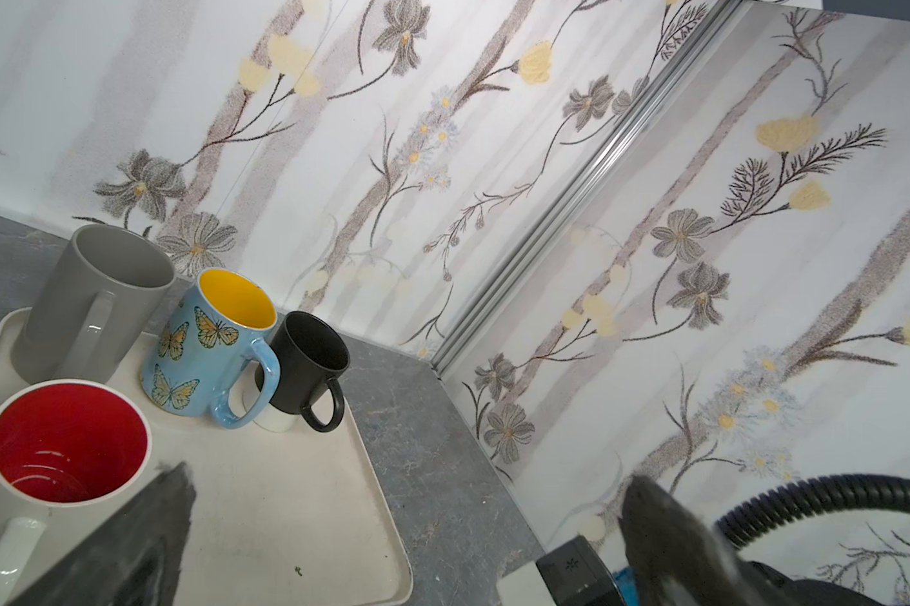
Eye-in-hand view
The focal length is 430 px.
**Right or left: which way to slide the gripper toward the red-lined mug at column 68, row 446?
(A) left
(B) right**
A

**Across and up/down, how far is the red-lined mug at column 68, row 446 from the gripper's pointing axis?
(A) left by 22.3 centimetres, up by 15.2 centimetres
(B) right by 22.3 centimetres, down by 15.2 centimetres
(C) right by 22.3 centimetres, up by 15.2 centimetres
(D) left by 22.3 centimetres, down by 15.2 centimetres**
D

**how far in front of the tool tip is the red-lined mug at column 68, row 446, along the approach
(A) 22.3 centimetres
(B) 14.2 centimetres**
B

